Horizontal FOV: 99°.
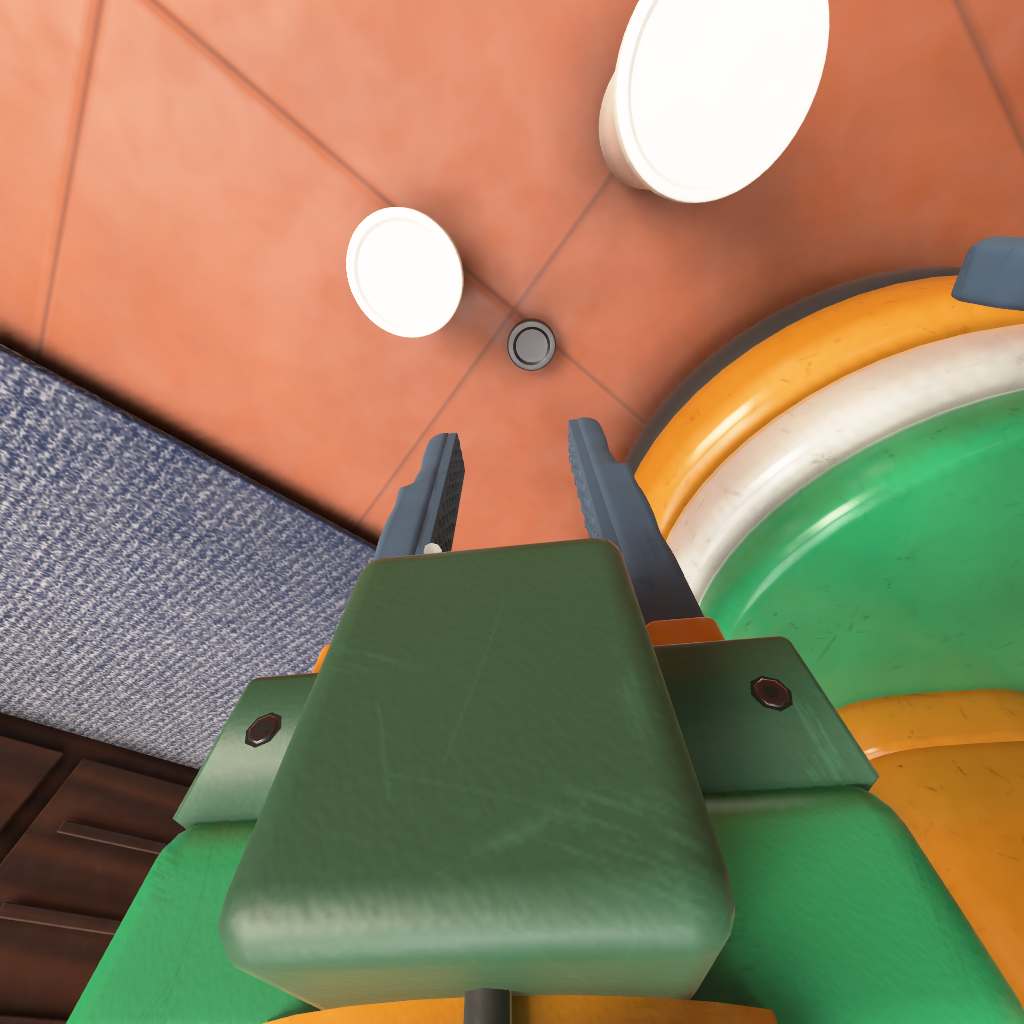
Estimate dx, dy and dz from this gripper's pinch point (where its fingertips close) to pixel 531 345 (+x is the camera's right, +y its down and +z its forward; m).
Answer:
(0.015, -0.112, 0.192)

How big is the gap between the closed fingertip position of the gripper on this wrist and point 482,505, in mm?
299

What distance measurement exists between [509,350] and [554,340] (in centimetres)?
3.8

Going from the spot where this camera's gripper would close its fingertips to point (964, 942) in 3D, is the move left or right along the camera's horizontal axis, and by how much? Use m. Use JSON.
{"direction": "right", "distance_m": 0.036}

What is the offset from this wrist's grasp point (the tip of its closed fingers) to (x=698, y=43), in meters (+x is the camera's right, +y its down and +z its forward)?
(0.082, -0.185, 0.028)

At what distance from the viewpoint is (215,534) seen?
0.45 metres

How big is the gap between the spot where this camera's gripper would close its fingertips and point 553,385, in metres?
0.24

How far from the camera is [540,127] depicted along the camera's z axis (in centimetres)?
29.2

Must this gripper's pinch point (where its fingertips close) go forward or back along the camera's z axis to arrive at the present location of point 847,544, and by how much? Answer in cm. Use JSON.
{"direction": "forward", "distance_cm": 7.3}

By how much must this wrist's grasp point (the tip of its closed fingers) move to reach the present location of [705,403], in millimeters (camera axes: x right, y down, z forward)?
(141, -54, 153)

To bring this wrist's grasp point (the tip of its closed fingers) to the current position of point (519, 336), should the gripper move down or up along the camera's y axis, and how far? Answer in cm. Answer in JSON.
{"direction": "up", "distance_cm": 11.8}

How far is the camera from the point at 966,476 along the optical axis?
0.709 ft

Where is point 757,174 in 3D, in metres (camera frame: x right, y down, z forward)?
(0.124, -0.171, 0.220)

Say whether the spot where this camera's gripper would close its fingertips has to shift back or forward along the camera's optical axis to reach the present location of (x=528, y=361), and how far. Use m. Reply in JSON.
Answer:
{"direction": "forward", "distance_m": 0.199}

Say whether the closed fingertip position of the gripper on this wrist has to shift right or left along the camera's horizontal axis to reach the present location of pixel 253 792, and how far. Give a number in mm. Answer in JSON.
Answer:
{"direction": "left", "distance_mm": 32}

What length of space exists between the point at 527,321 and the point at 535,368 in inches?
1.49

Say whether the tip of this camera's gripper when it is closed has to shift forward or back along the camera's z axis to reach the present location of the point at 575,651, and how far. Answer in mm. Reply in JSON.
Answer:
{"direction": "back", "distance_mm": 129}

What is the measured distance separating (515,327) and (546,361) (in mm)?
37

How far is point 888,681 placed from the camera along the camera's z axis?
0.31m

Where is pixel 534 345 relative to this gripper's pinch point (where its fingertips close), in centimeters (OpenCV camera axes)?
(1.7, -11.2, 19.2)
